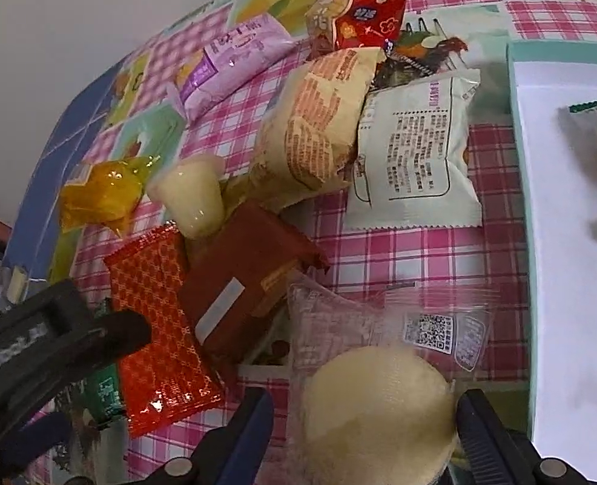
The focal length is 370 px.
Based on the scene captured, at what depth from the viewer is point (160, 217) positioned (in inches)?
10.11

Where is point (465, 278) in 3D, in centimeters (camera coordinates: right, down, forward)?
(6.8, 1.4, 14.1)

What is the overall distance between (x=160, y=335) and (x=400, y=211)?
14.0 cm

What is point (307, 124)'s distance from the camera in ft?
0.54

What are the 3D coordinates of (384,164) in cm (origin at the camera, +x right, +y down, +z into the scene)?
(3.7, -3.5, 16.1)

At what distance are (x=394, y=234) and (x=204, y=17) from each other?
0.37 metres

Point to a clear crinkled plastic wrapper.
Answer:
(377,430)

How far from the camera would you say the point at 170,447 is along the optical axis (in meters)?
0.18

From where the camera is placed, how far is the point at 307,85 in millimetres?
171

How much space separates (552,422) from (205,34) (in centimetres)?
43.5

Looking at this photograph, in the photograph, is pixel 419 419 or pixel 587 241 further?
pixel 587 241

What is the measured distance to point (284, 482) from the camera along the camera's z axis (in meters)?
0.14

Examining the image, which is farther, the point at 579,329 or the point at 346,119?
the point at 346,119

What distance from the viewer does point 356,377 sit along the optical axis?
10.3 centimetres

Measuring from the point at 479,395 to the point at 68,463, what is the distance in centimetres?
30.8

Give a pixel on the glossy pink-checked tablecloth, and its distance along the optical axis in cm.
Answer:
(416, 257), 15.5 cm

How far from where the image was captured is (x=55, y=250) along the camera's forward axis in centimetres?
34.4

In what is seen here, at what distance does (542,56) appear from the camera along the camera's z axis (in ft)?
0.46

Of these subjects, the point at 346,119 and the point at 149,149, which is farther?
the point at 149,149
